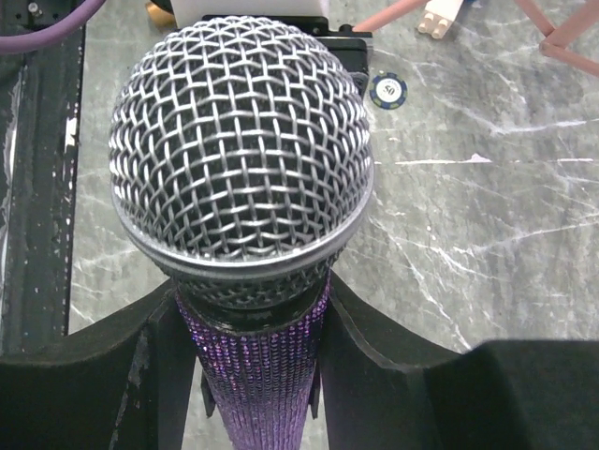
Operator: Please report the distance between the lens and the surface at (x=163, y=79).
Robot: Its depth is about 6.7 cm.
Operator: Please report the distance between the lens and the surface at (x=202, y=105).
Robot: Its depth is about 6.5 cm.
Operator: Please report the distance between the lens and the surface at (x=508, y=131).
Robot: Its depth is about 44.1 cm.
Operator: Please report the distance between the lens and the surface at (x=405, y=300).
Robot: Its depth is about 40.9 cm.
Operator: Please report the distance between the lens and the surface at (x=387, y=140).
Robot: Its depth is about 43.1 cm.
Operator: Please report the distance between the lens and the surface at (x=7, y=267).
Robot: Its depth is about 38.5 cm.
